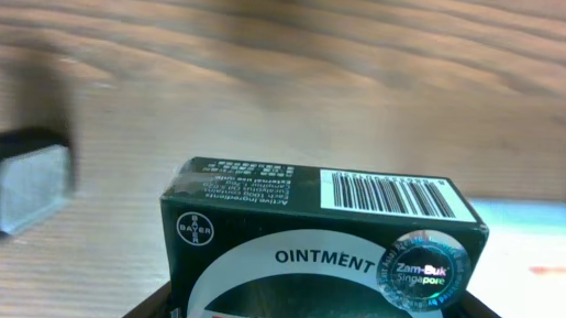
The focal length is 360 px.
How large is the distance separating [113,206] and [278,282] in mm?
190

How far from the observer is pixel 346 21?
0.701 feet

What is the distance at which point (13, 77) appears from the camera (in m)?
0.211

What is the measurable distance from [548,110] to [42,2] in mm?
317

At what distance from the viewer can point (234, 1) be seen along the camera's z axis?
0.685 ft

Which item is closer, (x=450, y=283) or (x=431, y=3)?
(x=450, y=283)

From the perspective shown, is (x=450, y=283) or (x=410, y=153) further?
(x=410, y=153)

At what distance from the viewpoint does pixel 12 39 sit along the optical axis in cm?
20.7

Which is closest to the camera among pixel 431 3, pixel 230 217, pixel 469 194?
pixel 230 217

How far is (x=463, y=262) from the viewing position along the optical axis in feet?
0.214

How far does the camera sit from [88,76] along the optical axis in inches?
8.37

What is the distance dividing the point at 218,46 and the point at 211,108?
36 millimetres

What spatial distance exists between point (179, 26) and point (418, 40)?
143 millimetres

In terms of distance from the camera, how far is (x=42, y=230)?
0.228 metres

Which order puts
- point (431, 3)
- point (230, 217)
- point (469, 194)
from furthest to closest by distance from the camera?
point (469, 194), point (431, 3), point (230, 217)

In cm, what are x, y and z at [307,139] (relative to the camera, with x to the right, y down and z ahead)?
(1.6, -1.2, 22.6)

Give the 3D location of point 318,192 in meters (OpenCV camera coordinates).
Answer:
(0.007, 0.007, 0.072)

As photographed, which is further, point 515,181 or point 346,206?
point 515,181

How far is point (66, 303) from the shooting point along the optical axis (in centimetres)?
23.8

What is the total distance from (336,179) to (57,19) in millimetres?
206

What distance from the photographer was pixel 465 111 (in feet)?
0.746

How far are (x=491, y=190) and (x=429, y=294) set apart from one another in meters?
0.206

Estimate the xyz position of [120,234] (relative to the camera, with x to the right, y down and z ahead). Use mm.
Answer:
(-104, 49, 231)
